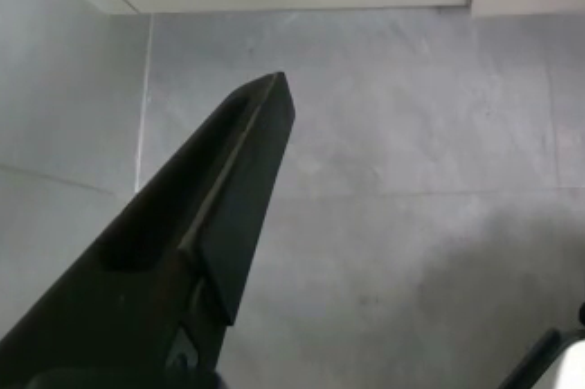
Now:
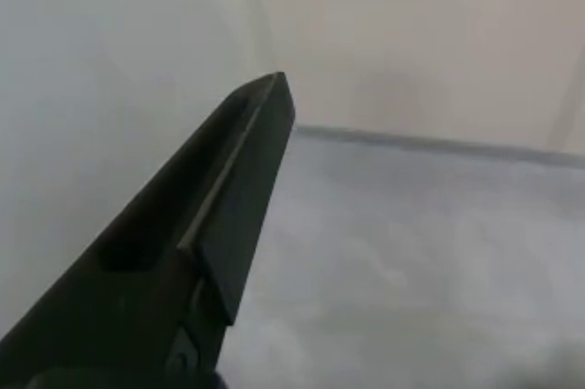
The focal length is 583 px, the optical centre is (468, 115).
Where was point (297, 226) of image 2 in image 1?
[190, 121]
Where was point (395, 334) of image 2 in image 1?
[316, 223]
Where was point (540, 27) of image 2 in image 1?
out of view
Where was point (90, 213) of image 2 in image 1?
out of view
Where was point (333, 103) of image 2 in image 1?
out of view
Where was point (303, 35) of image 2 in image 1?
out of view
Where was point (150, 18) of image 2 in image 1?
out of view
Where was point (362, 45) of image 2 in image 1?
out of view
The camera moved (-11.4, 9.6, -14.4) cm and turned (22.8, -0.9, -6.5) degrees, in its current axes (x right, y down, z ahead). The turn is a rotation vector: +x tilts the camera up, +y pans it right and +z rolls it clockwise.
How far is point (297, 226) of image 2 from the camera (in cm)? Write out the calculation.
In image 1: (190, 121)
Lens distortion: small
With the camera's turn undone = (190, 121) rotated by (-22.8, 0.9, 6.5) degrees = (168, 330)
Shift in x = 168 − 297 = -129 px
Pixels from centre = 168 − 468 = -300 px
Depth = (focal length × move right − pixels from centre × move ahead) ÷ shift = (583 × (-11.4) − (-300) × (-14.4)) ÷ (-129) = (-6646.2 − 4320) ÷ (-129) = -10966.2 ÷ (-129) = 85.0 cm
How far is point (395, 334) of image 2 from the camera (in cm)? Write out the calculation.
In image 1: (316, 223)
Lens distortion: small
With the camera's turn undone = (316, 223) rotated by (-22.8, 0.9, 6.5) degrees = (273, 474)
Shift in y = 474 − 334 = 140 px
Pixels from centre = 474 − 115 = 359 px
Depth = (focal length × move down − pixels from centre × move ahead) ÷ shift = (583 × 9.6 − 359 × (-14.4)) ÷ 140 = (5596.8 − (-5169.6)) ÷ 140 = 10766.4 ÷ 140 = 76.9 cm
